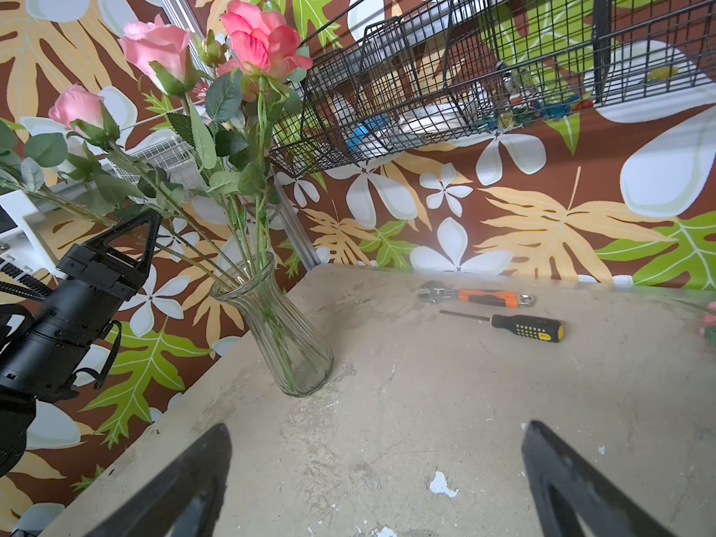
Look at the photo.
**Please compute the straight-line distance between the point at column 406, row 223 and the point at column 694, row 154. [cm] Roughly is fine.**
42 centimeters

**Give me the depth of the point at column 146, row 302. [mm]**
656 millimeters

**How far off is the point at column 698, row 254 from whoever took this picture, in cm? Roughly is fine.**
36 centimeters

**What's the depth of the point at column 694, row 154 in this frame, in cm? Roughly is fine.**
32 centimeters

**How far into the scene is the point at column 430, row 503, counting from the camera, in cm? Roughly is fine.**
31 centimeters

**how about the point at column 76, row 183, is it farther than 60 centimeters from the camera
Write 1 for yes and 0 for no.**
0

